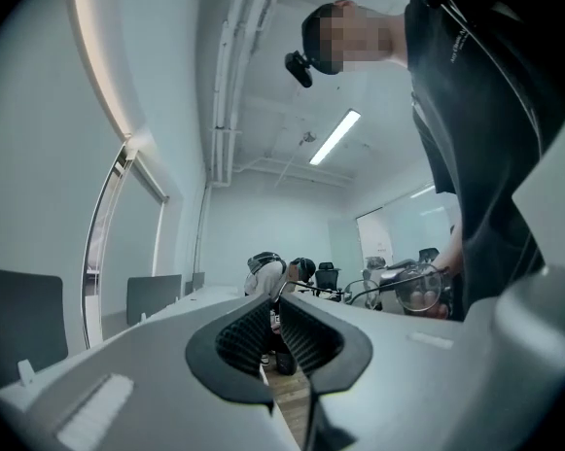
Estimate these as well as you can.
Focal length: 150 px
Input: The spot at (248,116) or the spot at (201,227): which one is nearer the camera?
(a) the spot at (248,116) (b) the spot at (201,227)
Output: (a) the spot at (248,116)
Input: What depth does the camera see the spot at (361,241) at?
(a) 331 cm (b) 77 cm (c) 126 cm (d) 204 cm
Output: (a) 331 cm
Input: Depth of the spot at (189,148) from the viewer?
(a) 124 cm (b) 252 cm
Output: (a) 124 cm
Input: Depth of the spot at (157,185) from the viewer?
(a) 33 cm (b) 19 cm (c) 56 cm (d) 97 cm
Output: (d) 97 cm
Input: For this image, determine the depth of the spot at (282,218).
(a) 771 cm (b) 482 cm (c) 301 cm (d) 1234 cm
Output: (c) 301 cm
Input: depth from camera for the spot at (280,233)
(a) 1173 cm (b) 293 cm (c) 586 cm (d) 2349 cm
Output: (b) 293 cm
